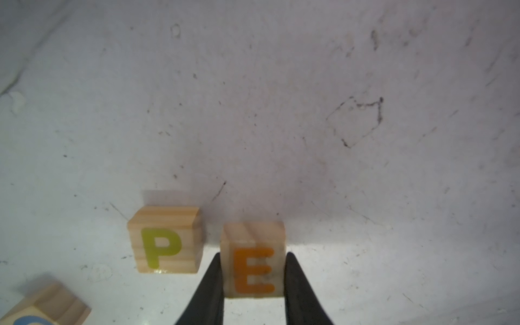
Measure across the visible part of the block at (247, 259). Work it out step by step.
Physical size ≈ 2.9 cm
Opposite edges: (220, 259), (285, 259)
Size in the image = 285 − 220 = 65 px
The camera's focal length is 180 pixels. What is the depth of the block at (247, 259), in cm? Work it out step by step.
Depth = focal length × physical size ÷ size in the image = 180 × 2.9 ÷ 65 = 8.0 cm
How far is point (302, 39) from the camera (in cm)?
7.3
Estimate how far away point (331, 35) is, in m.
0.073
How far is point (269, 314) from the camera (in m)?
0.126
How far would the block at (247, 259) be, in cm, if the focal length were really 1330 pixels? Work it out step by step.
Depth = focal length × physical size ÷ size in the image = 1330 × 2.9 ÷ 65 = 59.3 cm
